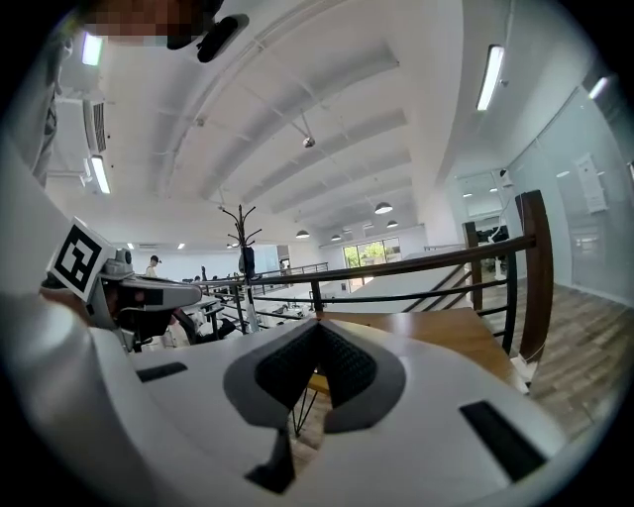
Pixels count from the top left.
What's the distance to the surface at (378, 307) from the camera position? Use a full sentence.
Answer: The range from the camera to the surface at (378, 307) is 2.25 m.
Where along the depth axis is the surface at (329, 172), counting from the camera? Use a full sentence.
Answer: The surface at (329, 172) is at a depth of 4.57 m.
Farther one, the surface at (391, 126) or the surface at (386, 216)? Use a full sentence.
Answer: Of the pair the surface at (391, 126) and the surface at (386, 216), the one farther out is the surface at (386, 216).
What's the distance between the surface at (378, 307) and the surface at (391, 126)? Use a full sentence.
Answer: Going straight from the surface at (378, 307) to the surface at (391, 126) covers 3.89 m.
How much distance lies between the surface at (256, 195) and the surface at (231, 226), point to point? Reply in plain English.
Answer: Straight-line distance, the surface at (256, 195) to the surface at (231, 226): 1.66 m.
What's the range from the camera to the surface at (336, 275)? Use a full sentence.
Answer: Relative to the camera, the surface at (336, 275) sits at a depth of 1.13 m.
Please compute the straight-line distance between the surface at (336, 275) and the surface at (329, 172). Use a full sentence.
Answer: A straight line from the surface at (336, 275) to the surface at (329, 172) would be 4.36 m long.
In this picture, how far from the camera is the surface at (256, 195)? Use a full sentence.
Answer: As far as I can tell, the surface at (256, 195) is 5.00 m from the camera.
